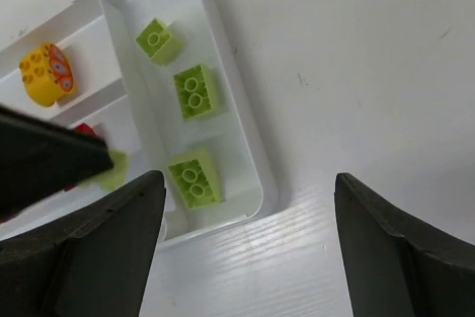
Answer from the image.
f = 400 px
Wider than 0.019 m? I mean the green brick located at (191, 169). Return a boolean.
true
